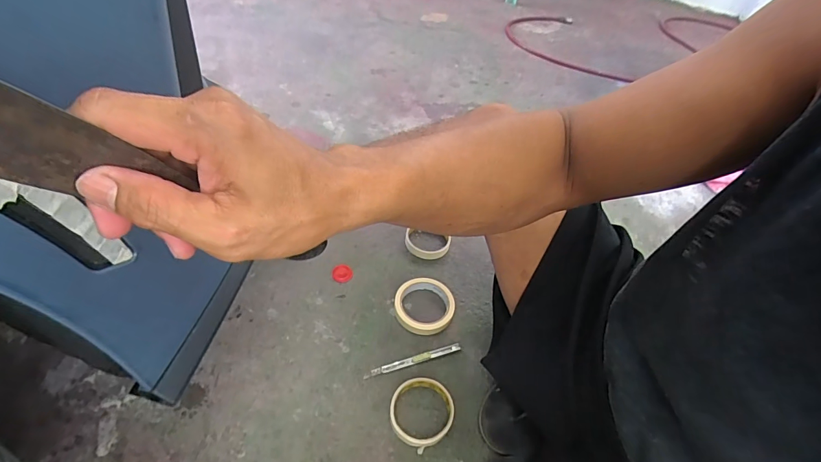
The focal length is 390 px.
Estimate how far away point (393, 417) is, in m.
0.519
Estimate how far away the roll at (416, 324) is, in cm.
65.0
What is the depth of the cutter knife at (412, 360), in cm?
59.2
